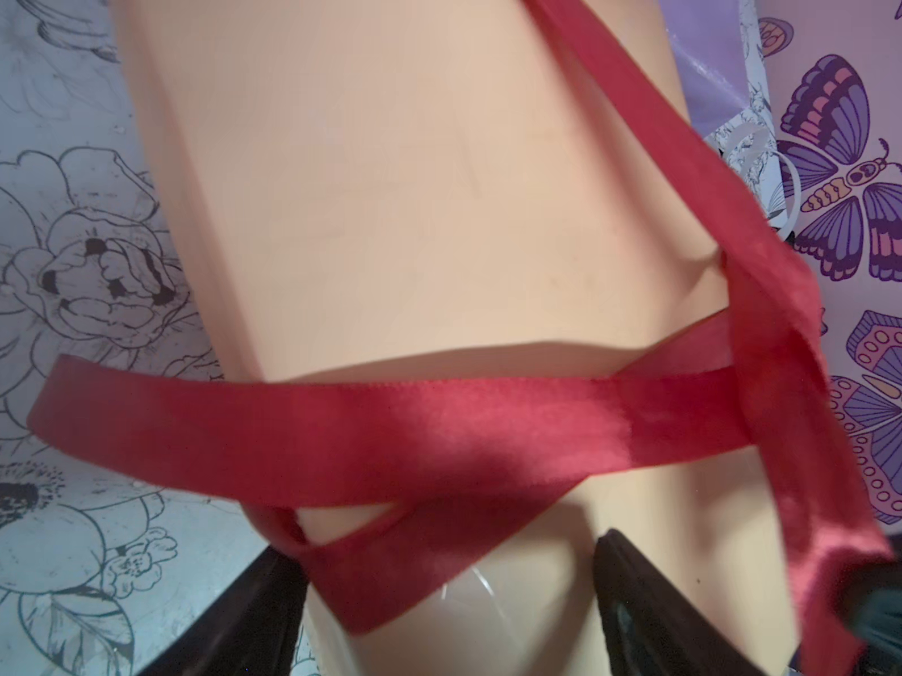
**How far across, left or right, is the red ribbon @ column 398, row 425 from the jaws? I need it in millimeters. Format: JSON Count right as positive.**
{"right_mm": -10}

